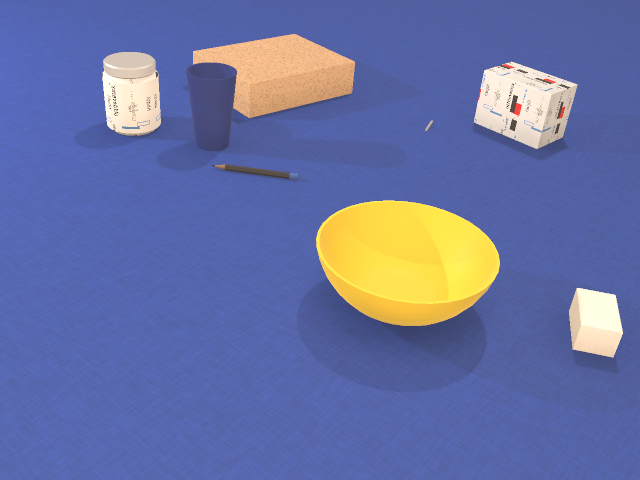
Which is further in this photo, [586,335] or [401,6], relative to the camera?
[401,6]

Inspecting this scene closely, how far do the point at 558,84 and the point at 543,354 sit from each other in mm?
513

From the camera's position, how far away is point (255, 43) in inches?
46.14

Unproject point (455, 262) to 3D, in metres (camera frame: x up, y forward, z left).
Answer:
(-0.023, 0.724, -0.139)

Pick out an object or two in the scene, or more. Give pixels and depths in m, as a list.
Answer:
- jar (131,93): 0.933 m
- block (595,322): 0.646 m

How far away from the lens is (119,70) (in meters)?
0.92

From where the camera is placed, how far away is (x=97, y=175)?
0.87 metres

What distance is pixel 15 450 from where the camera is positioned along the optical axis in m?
0.52

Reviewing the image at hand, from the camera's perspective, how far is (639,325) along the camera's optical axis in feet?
2.29

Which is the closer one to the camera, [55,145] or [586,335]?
[586,335]

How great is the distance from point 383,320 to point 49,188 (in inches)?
17.60

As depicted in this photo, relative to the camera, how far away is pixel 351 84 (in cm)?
115.1

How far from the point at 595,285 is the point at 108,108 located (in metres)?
0.66

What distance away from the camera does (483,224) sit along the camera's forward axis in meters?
0.84

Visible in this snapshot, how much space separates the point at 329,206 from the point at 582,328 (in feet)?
1.08

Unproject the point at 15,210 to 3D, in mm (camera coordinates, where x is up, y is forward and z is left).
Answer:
(33, 792, 342)

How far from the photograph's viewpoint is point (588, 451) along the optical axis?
1.832ft

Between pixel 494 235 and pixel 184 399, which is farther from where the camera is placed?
pixel 494 235
